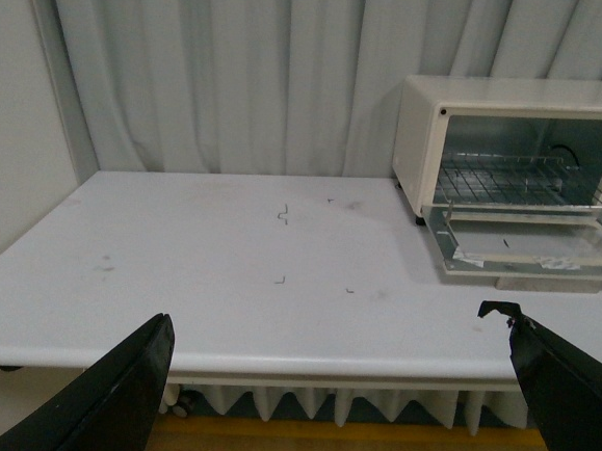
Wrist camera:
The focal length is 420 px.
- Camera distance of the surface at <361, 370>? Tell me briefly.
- Seen from the camera, the surface at <361, 370> lies at a depth of 0.417 m.
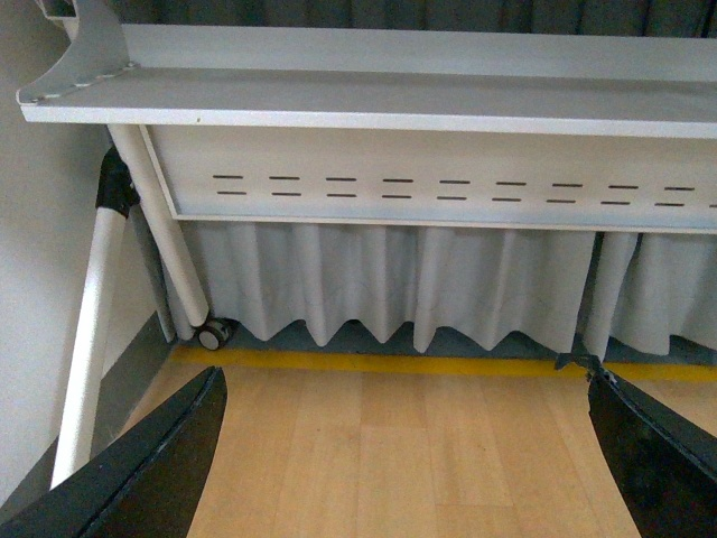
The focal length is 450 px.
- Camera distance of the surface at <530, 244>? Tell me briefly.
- Seen from the camera, the surface at <530, 244> lies at a depth of 0.834 m.
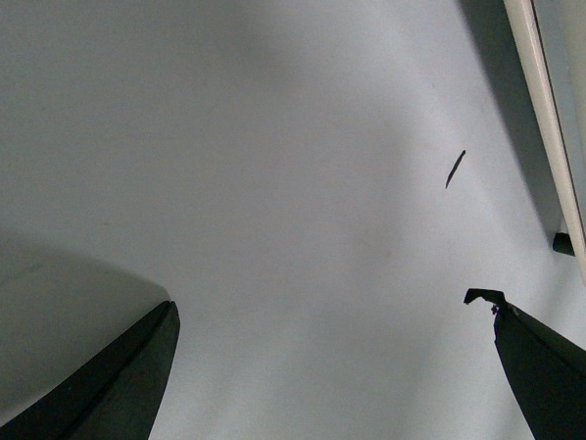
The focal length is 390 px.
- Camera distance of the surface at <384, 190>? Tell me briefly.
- Seen from the camera, the surface at <384, 190> lies at a depth of 0.146 m.
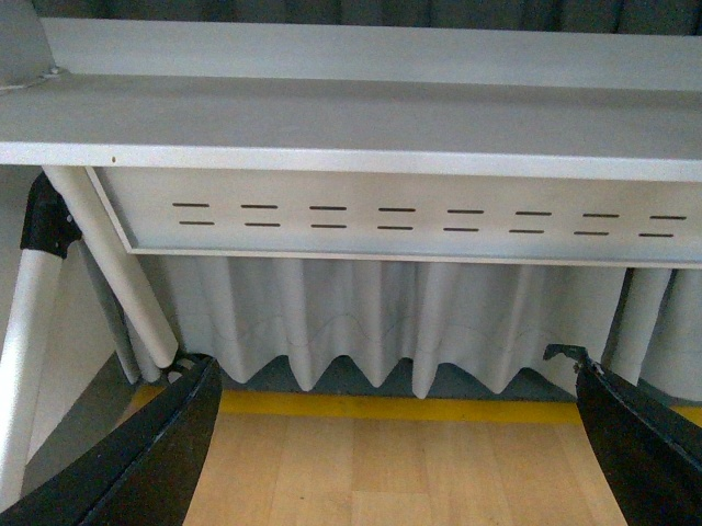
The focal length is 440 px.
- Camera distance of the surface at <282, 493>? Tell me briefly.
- Seen from the camera, the surface at <282, 493> lies at a depth of 0.670 m.
